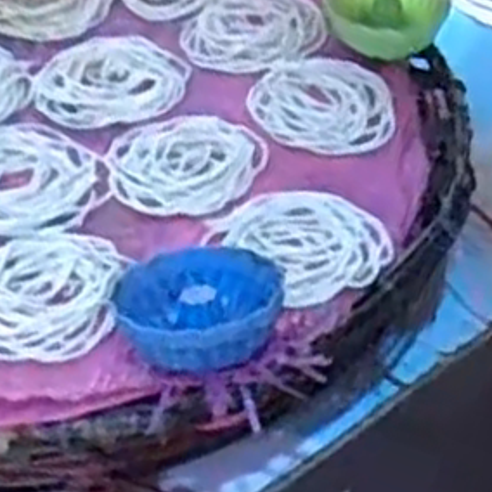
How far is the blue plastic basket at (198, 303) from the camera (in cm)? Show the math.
Edges: (112, 301), (283, 301)
Physical span: about 6.2 cm
Apparent span = 283 - 112 = 171 px
Focal length: about 1140 px
Distance from the camera = focal length * physical span / apparent span = 1140 * 6.2 / 171 = 41.3 cm
